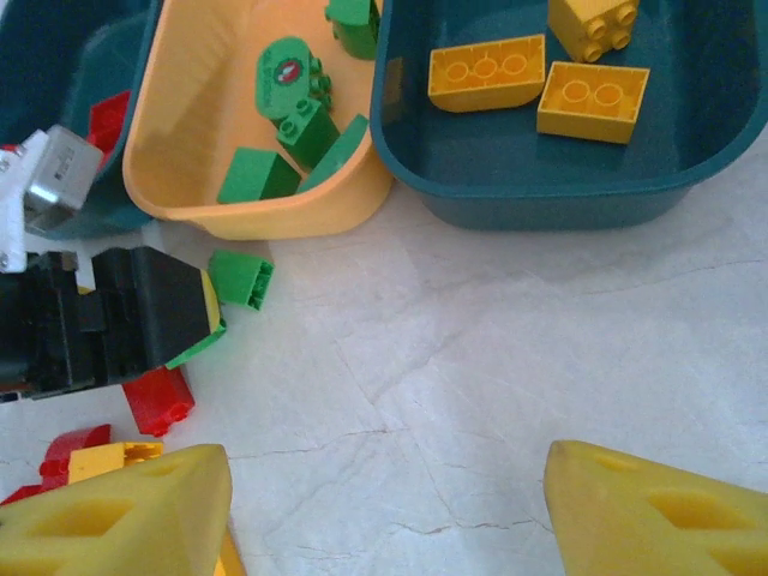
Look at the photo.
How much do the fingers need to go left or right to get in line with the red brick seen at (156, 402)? Left 5.4 inches
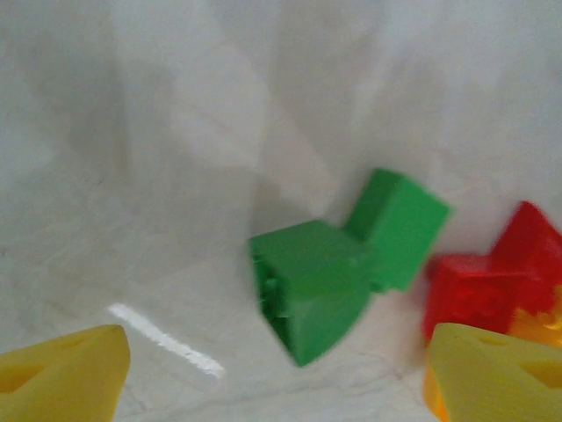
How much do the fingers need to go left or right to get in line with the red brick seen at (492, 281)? Right 3.6 inches
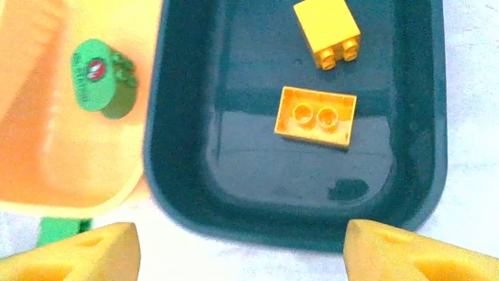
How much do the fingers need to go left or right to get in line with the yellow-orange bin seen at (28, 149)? Left 7.2 inches
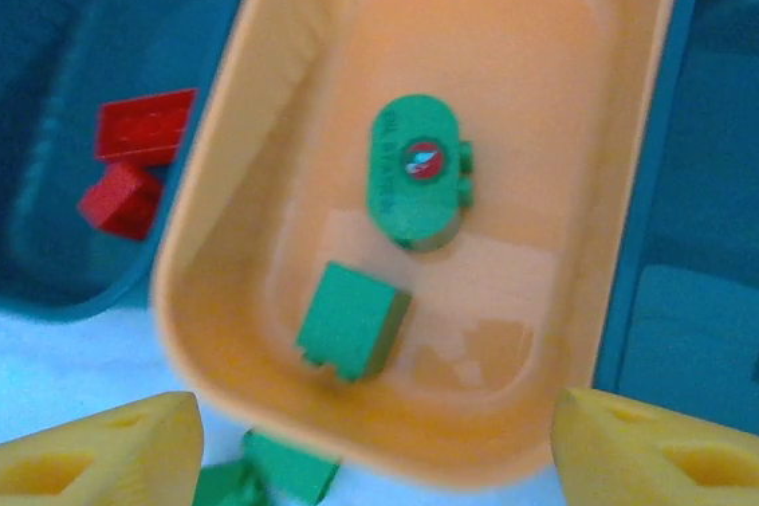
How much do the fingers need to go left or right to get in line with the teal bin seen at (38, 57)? Left 7.8 inches
